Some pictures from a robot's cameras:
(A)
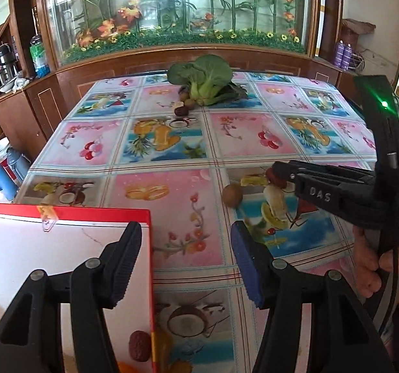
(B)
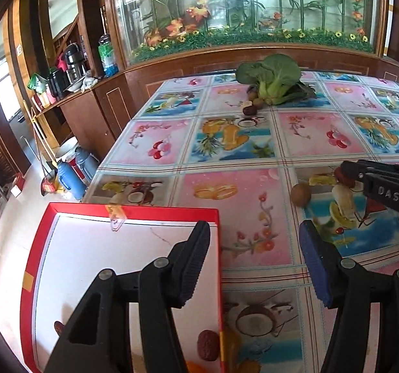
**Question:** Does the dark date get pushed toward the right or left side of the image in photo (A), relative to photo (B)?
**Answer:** left

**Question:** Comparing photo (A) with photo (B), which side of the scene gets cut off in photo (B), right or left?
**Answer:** right

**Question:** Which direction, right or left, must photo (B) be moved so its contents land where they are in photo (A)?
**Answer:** left

